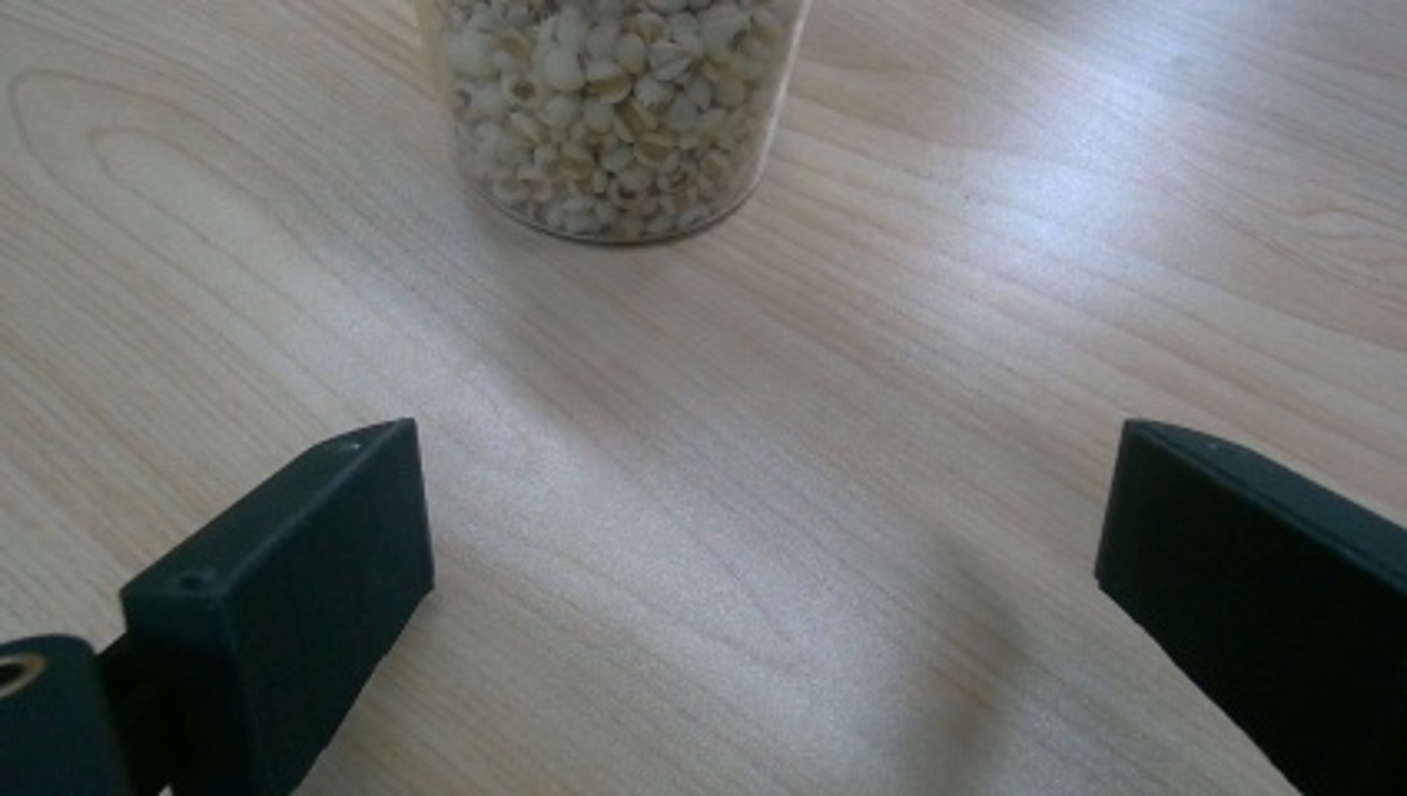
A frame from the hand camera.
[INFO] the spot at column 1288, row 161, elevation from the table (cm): 0.0
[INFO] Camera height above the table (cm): 10.7
